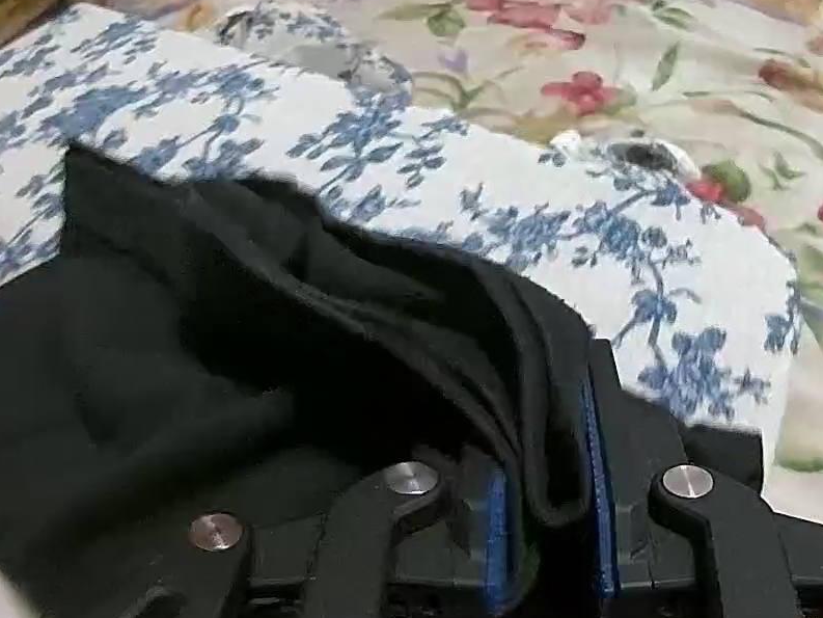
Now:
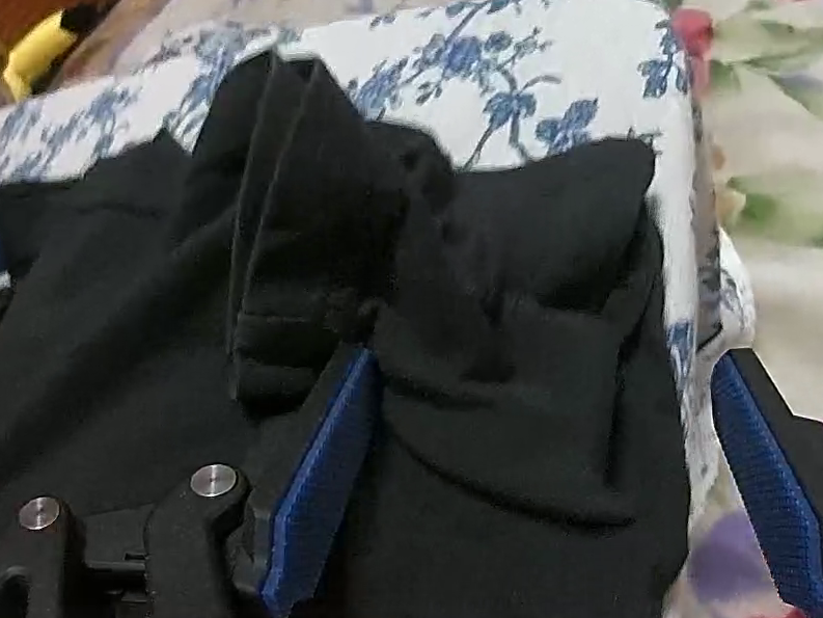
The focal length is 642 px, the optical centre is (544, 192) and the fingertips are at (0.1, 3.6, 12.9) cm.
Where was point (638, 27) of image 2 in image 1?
[772, 278]
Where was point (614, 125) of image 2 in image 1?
[736, 362]
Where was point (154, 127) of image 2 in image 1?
[288, 140]
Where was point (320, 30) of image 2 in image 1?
[483, 133]
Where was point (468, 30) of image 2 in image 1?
[630, 212]
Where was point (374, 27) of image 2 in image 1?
[542, 162]
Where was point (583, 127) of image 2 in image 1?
[711, 353]
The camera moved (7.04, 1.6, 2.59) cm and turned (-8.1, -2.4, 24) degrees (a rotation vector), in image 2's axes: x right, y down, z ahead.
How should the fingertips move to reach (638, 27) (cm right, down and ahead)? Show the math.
Same point in image 1: (772, 278)
Lens distortion: too large to triangulate
Depth by eye ≈ 22.0 cm
Right of the camera ≈ 3.3 cm
Down from the camera ≈ -5.8 cm
Offset = (right, down, depth) - fingertips = (3.3, -5.8, 22.0) - (0.1, 3.6, 12.9) = (3.2, -9.4, 9.1) cm
Would closing now pinch that exact spot? no
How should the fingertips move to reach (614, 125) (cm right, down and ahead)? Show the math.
Same point in image 1: (736, 362)
Lens distortion: too large to triangulate
Depth by eye ≈ 19.4 cm
Right of the camera = (x - centre x) * depth / focal length = (614 - 544) * 19.4 / 642 = 2.1 cm
Down from the camera = (y - centre y) * depth / focal length = (125 - 192) * 19.4 / 642 = -2.0 cm
Offset = (right, down, depth) - fingertips = (2.1, -2.0, 19.4) - (0.1, 3.6, 12.9) = (2.0, -5.6, 6.5) cm
Would closing now pinch that exact spot? no
